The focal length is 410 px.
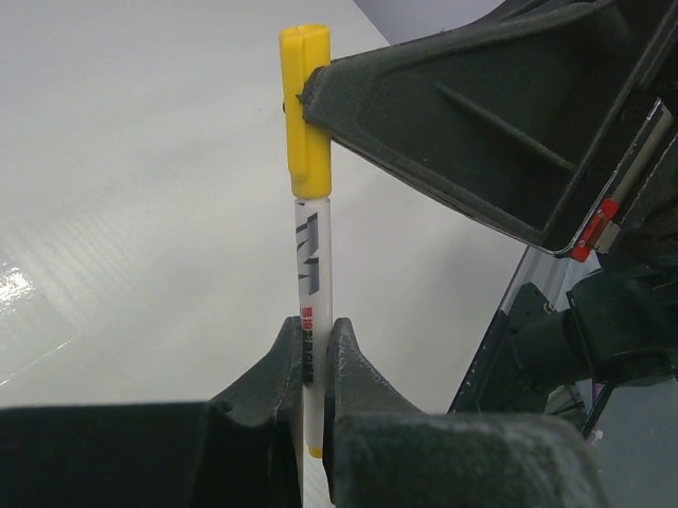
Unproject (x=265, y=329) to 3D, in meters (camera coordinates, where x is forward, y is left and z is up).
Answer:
(0.276, 0.053, -0.048)

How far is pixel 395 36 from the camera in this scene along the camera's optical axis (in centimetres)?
59.1

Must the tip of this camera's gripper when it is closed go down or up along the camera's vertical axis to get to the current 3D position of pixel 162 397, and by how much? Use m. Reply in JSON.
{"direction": "down", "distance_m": 0.052}

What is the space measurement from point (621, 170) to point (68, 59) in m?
0.337

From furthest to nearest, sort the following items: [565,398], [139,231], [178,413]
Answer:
[565,398]
[139,231]
[178,413]

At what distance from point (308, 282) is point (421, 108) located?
0.056 meters

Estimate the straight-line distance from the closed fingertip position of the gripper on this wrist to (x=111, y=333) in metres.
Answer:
0.143

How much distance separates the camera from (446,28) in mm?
555

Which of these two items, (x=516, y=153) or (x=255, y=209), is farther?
(x=255, y=209)

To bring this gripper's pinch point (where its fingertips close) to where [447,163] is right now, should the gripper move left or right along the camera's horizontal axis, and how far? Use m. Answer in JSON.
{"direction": "right", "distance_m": 0.037}

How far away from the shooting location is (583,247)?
0.120 meters

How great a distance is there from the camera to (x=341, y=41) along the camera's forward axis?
49.6 cm

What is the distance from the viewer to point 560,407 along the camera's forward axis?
404mm

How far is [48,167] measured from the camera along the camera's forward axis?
0.799ft

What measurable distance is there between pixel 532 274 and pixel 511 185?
417 mm

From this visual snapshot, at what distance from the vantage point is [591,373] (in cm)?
32.4

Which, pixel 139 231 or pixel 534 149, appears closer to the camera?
pixel 534 149

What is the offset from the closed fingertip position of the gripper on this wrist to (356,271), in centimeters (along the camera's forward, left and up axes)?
(19.7, -1.8, 1.3)

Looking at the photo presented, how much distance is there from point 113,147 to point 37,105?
0.158ft

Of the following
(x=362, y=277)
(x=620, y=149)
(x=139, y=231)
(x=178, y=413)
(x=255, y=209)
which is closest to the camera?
(x=178, y=413)

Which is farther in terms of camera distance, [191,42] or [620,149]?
[191,42]

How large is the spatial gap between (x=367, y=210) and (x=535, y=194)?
268mm

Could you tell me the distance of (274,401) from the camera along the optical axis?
7.9cm

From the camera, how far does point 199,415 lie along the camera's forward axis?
0.035 m

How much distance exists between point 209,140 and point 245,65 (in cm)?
10.9

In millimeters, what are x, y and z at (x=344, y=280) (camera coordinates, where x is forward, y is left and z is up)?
(334, 0, -19)

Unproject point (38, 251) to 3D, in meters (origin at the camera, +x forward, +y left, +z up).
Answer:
(0.222, 0.167, 0.003)
